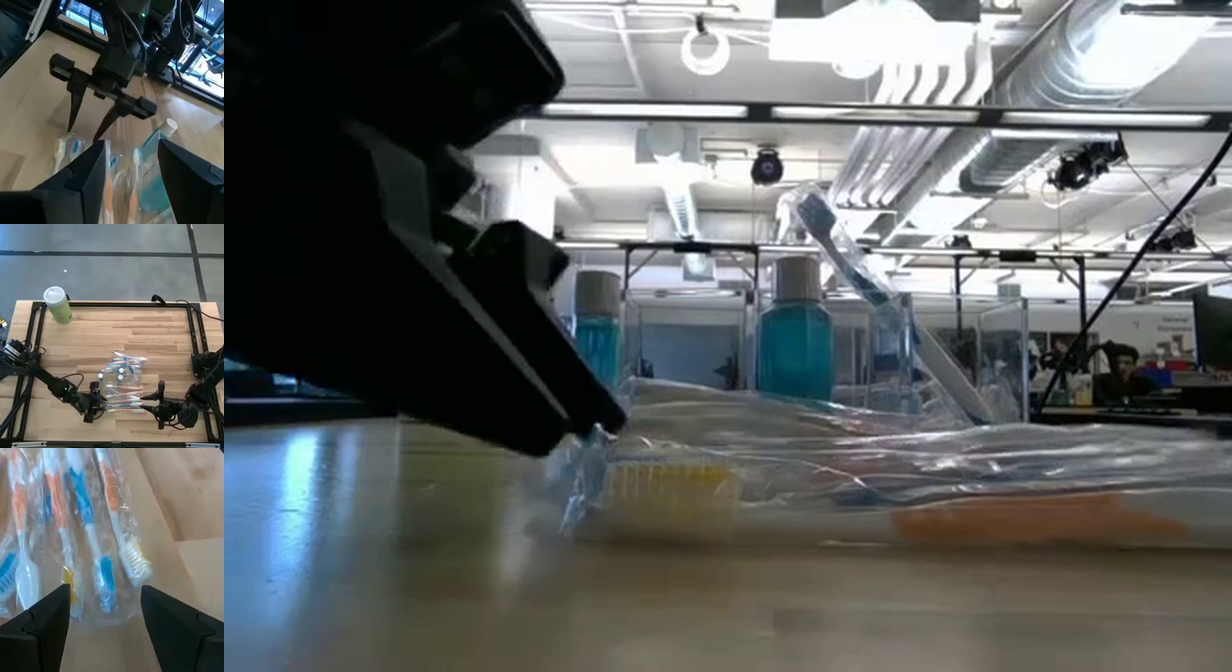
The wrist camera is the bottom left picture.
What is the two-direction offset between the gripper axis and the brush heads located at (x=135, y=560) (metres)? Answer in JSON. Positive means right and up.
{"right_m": 0.024, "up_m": 0.008}
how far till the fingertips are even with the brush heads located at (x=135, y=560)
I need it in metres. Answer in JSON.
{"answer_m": 0.038}
